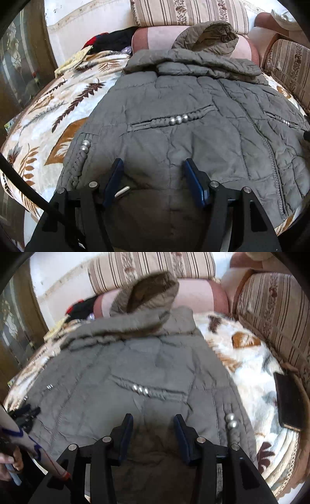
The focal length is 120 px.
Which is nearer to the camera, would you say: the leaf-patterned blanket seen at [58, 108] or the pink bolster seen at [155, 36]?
the leaf-patterned blanket
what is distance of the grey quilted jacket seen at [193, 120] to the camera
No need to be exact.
160 mm
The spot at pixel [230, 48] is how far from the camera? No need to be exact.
363 mm
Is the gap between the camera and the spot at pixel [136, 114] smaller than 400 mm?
yes
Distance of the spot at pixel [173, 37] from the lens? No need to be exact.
481 mm
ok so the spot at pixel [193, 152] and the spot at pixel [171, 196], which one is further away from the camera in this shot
the spot at pixel [193, 152]
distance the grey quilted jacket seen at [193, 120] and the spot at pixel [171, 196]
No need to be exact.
105 mm
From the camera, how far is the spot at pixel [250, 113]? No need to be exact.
155 mm
